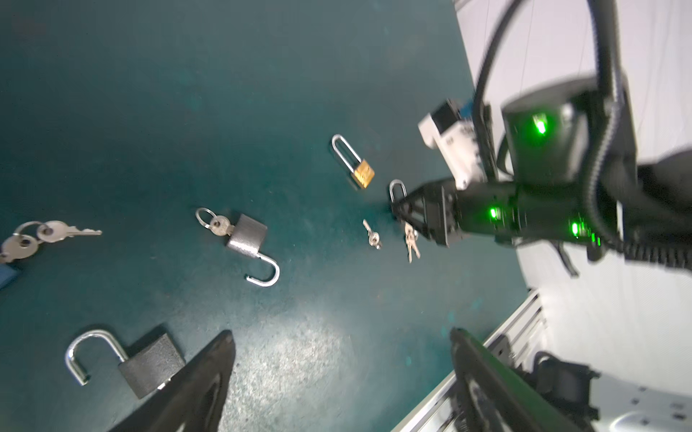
- Keeping the grey padlock at x=147, y=371 visible while masking the brass padlock at x=363, y=173, from which side of the image should a card slide in: left or right?
- Right
- If the photo were flipped vertically, which side would the key at x=54, y=230 be on, right or left?
- Left
- Swiping the key at x=54, y=230 away from the gripper: left or right, from the camera's view?
- Left
- If this photo were rotated a quarter turn counterclockwise, would the brass padlock at x=363, y=173 end up below or above the grey padlock at x=147, y=371?
- Above
- If the two objects were actually the same size, which would look smaller in the image, the brass padlock at x=363, y=173 or the key at x=54, y=230?
- The brass padlock
- Would the grey padlock at x=147, y=371 take up less of the picture if it were relocated to the brass padlock at x=363, y=173's position?
- Yes
